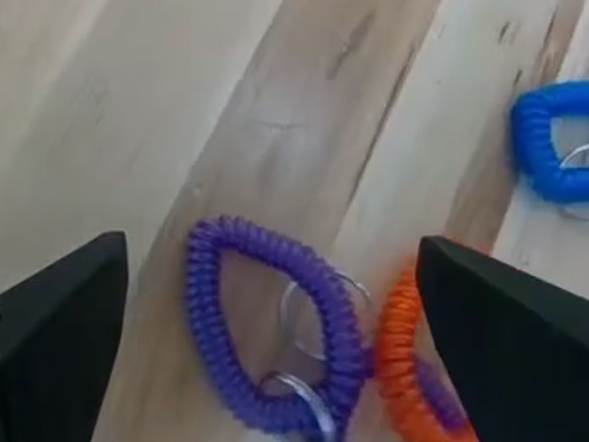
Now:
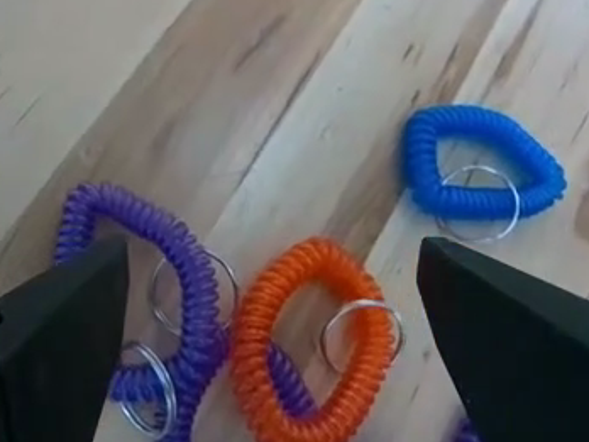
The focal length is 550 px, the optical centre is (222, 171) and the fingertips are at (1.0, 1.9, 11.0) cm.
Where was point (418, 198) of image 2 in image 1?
[539, 186]
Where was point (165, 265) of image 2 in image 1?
[296, 292]
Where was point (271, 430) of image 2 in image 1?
out of view
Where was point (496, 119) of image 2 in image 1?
out of view
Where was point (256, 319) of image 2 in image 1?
[397, 336]
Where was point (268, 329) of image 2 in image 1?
[411, 345]
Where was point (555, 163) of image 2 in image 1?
out of view
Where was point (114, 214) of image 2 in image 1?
[239, 247]
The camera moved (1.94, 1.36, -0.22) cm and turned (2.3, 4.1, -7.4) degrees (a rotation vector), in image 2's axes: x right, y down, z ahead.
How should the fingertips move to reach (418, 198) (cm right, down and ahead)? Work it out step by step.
Match in image 1: (539, 186)
Lens distortion: small
With the camera's turn undone = (539, 186) rotated by (-2.3, -4.1, 7.4) degrees = (484, 244)
Disparity in x = 484 - 418 = 66 px
Pixels from centre = 484 - 222 = 262 px
Depth = (focal length * move right - pixels from centre * move ahead) / disparity = (550 * 1.94 - 262 * (-0.22)) / 66 = (1067 - (-57.64)) / 66 = 1124.64 / 66 = 17.0 cm
Right of the camera = (x - centre x) * depth / focal length = (418 - 222) * 17.0 / 550 = 6.1 cm
Down from the camera = (y - centre y) * depth / focal length = (198 - 171) * 17.0 / 550 = 0.8 cm
From the fingertips = (right, down, depth) - fingertips = (6.1, 0.8, 17.0) - (1.0, 1.9, 11.0) = (5.1, -1.1, 6.0) cm
If I closed now, would that point be between the fingertips? no
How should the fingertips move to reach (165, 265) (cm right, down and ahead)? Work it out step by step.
Match in image 1: (296, 292)
Lens distortion: small
With the camera's turn undone = (296, 292) rotated by (-2.3, -4.1, 7.4) degrees = (239, 321)
Disparity in x = 239 - 165 = 74 px
Pixels from centre = 239 - 222 = 17 px
Depth = (focal length * move right - pixels from centre * move ahead) / disparity = (550 * 1.94 - 17 * (-0.22)) / 74 = (1067 - (-3.74)) / 74 = 1070.74 / 74 = 14.5 cm
Right of the camera = (x - centre x) * depth / focal length = (165 - 222) * 14.5 / 550 = -1.5 cm
Down from the camera = (y - centre y) * depth / focal length = (265 - 171) * 14.5 / 550 = 2.5 cm
From the fingertips = (right, down, depth) - fingertips = (-1.5, 2.5, 14.5) - (1.0, 1.9, 11.0) = (-2.5, 0.6, 3.5) cm
If I closed now, would that point be between the fingertips? no
